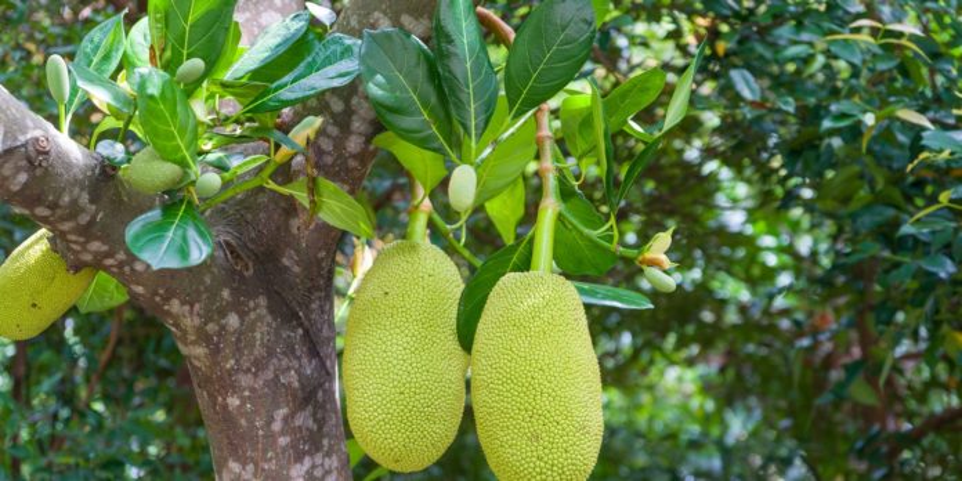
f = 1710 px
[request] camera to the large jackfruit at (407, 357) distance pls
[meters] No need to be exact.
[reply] 1.9 m
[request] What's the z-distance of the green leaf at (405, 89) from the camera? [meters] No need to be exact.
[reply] 1.9 m
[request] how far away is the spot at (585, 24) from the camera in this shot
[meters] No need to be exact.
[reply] 1.9 m
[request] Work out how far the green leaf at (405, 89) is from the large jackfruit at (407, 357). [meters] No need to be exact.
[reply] 0.3 m
